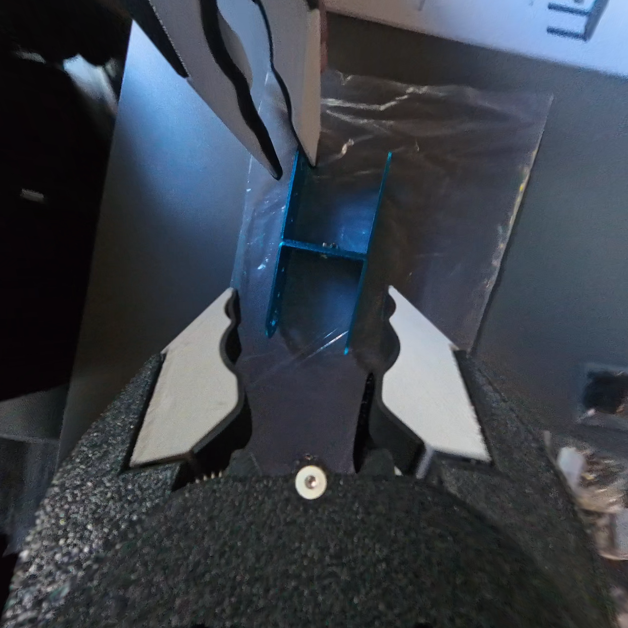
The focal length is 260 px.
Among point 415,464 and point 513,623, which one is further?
point 415,464

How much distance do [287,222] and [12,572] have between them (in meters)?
0.353

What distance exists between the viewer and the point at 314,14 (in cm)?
11.3

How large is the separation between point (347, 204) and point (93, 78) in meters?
0.360

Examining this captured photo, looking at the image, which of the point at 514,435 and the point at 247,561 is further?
the point at 514,435

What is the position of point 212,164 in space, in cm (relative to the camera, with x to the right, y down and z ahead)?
(-7.5, -11.0, 19.4)

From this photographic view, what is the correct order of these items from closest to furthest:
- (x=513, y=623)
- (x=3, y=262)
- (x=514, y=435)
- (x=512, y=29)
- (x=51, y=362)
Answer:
1. (x=513, y=623)
2. (x=514, y=435)
3. (x=512, y=29)
4. (x=3, y=262)
5. (x=51, y=362)

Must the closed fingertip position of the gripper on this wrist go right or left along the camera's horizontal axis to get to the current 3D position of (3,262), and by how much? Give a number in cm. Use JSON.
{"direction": "left", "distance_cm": 23.6}

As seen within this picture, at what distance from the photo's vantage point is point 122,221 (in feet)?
0.691

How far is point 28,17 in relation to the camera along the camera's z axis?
0.225m

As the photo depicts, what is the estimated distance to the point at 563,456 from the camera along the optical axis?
16.7 centimetres

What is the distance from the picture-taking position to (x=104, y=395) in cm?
22.9

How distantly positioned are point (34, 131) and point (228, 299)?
26.0cm

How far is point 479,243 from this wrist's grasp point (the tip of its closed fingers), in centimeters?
11.3

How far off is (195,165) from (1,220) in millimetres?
152

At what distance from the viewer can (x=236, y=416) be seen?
0.226 ft

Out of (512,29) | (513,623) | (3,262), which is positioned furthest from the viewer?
(3,262)

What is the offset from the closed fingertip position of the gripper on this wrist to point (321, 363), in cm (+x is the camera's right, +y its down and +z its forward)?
(0.6, 5.2, 4.2)

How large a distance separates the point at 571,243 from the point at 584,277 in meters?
0.022

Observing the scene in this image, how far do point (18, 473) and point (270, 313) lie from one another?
1.892m

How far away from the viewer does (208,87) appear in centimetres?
13.5

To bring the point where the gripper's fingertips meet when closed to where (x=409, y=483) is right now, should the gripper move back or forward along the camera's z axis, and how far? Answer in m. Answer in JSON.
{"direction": "back", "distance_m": 0.101}

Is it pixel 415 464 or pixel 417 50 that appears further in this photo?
pixel 417 50

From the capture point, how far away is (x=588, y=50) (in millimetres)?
149

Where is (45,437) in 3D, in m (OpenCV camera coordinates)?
(-0.353, 0.163, 0.346)

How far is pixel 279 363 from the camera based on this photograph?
199 mm

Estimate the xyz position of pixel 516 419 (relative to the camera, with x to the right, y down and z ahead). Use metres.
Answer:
(0.052, 0.027, 0.067)
